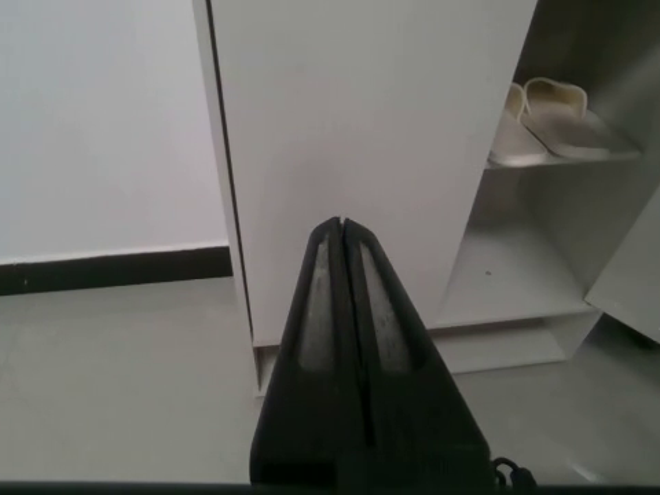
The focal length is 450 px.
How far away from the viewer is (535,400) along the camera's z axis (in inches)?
27.70

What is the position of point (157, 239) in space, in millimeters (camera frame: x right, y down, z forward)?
(-300, -13, 769)

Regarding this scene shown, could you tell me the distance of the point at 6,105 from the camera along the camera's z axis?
58.0 centimetres

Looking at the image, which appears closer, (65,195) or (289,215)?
(289,215)

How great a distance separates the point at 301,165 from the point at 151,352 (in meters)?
0.482

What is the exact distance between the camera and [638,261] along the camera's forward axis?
573 millimetres

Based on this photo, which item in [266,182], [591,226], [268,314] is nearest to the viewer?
[266,182]

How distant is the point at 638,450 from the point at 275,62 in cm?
72.4

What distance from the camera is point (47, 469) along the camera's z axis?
58.4 cm

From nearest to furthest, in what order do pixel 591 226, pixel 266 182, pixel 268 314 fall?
1. pixel 266 182
2. pixel 268 314
3. pixel 591 226

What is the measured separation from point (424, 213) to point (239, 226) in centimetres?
18.5

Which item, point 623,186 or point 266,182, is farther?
point 623,186

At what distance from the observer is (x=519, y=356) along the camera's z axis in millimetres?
739

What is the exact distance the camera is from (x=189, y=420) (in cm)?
64.3

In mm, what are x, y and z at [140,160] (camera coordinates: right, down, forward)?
(-286, -132, 667)

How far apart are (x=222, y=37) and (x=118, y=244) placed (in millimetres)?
553

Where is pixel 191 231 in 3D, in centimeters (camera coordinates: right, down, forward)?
(-24.1, -2.8, 77.3)

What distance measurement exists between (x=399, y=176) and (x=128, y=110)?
41.2 cm

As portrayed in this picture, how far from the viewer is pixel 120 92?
1.954 feet

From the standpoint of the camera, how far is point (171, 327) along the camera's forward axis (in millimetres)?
747

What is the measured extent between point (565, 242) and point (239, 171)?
557 mm

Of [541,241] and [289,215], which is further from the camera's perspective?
[541,241]

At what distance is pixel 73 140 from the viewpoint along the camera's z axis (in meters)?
0.627
